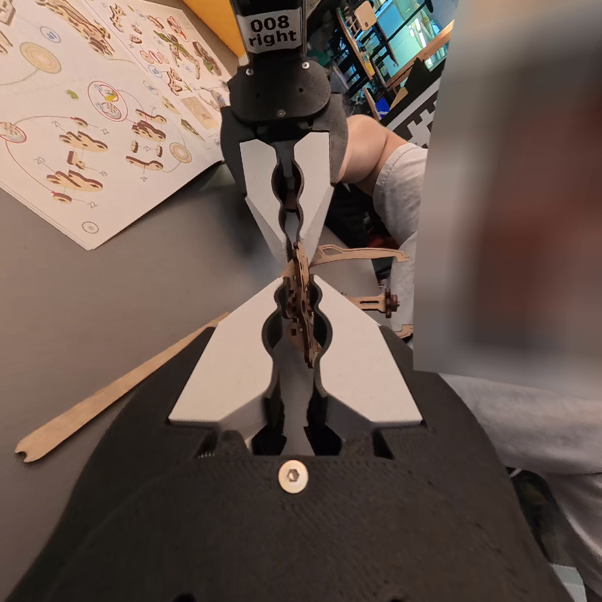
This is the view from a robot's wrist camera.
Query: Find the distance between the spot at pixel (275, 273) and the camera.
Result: 22.9 centimetres
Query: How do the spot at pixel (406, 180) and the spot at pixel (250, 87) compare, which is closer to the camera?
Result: the spot at pixel (250, 87)
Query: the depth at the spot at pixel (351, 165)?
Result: 36.3 centimetres
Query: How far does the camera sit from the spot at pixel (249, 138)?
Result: 17.9 centimetres
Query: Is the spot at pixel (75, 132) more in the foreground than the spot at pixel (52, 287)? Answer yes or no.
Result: no
